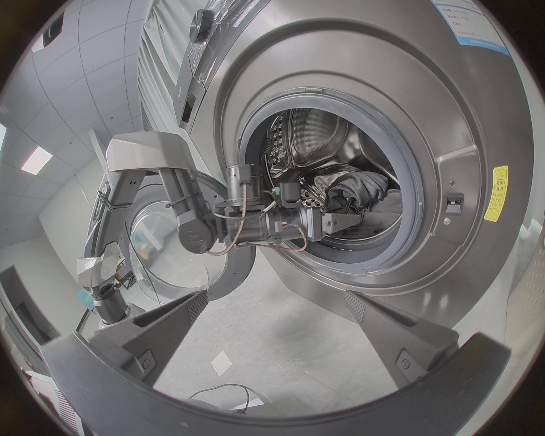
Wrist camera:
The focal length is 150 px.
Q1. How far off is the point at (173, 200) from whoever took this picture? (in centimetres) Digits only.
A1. 18.3

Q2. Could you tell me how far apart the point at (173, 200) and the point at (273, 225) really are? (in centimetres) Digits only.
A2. 15.0

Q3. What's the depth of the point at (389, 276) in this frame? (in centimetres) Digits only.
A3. 19.3

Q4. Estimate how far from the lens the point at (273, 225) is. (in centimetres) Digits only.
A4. 21.8

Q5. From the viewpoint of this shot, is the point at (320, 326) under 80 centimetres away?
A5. yep

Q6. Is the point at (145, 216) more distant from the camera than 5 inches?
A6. yep

